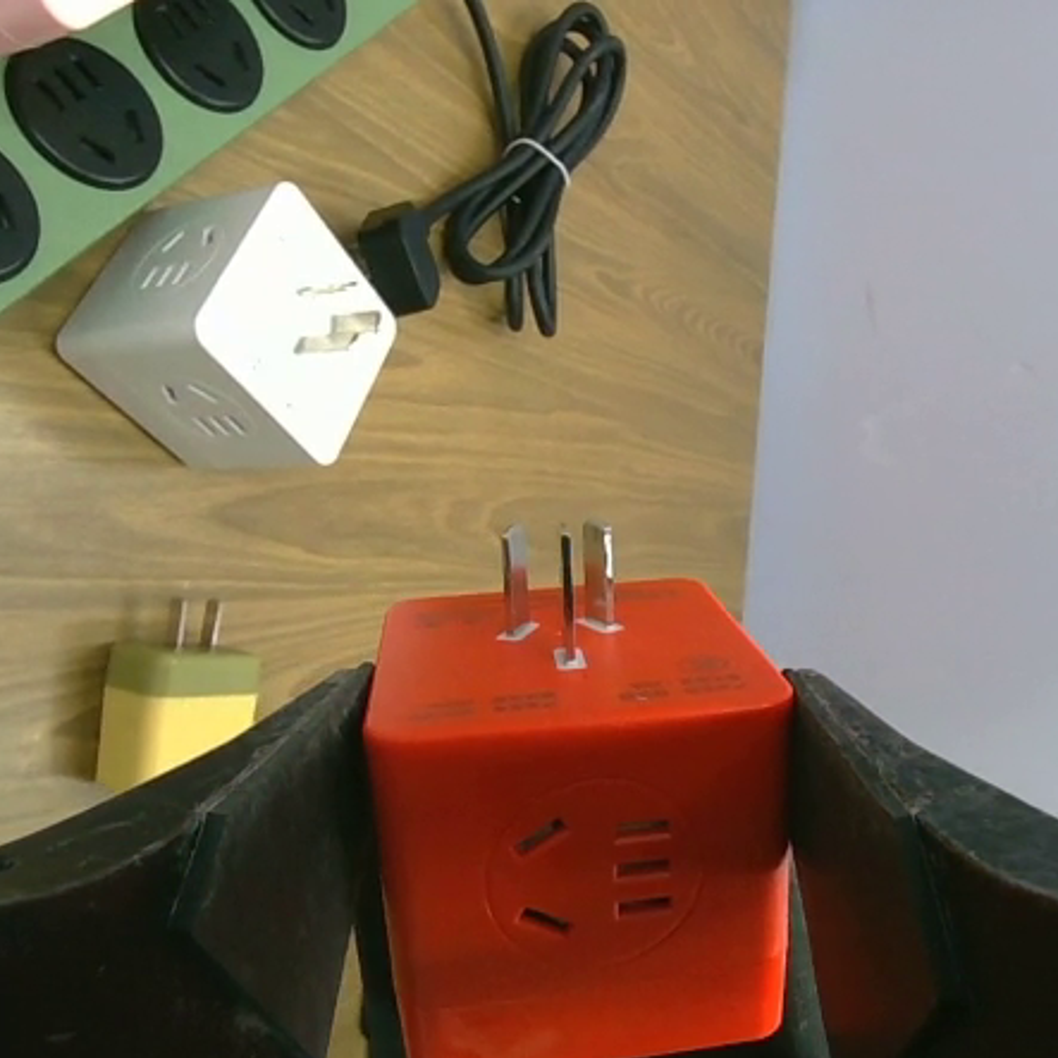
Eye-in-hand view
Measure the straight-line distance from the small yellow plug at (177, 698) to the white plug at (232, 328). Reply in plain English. Just about 111 millimetres.
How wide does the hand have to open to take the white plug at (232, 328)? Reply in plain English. Around 82 millimetres, I'd say.
